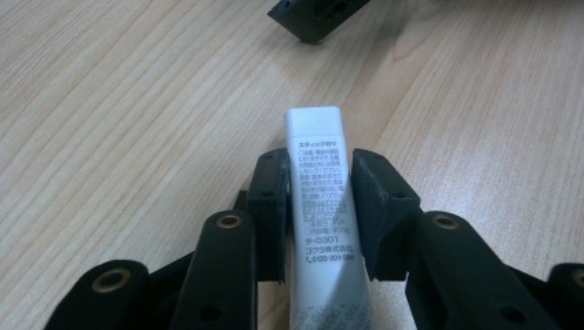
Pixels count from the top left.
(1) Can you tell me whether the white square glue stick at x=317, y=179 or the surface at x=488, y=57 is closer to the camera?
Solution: the white square glue stick at x=317, y=179
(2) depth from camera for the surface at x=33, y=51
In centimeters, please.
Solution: 14.1 cm
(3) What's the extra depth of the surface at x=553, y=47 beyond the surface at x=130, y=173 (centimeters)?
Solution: 2.3 cm
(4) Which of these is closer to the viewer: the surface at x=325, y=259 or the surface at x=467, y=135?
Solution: the surface at x=325, y=259
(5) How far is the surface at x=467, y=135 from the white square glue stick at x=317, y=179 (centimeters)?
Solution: 7.3 cm
